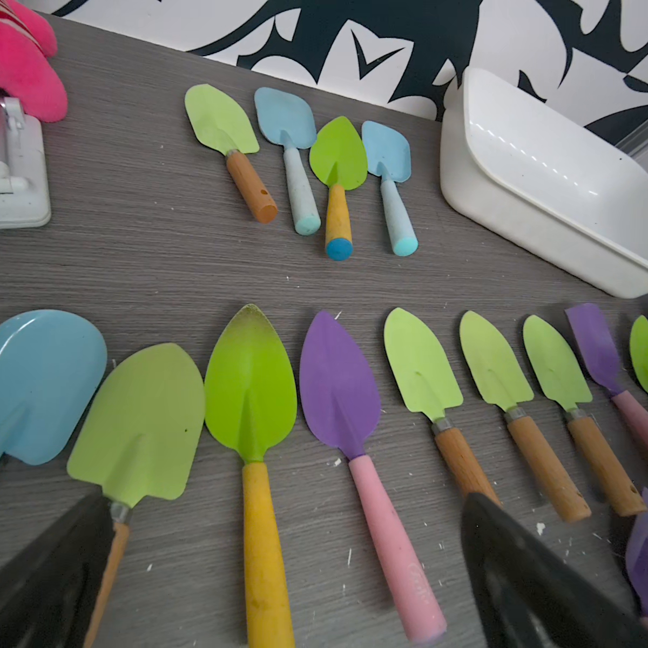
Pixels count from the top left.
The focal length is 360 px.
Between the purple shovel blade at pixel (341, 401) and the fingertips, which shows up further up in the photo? The purple shovel blade at pixel (341, 401).
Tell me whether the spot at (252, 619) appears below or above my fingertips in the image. Below.
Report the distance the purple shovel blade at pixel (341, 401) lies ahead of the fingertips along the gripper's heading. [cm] 16.7 cm.
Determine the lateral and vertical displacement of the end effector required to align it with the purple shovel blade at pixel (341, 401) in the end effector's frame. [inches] Right: 2.0 in, down: 4.1 in.
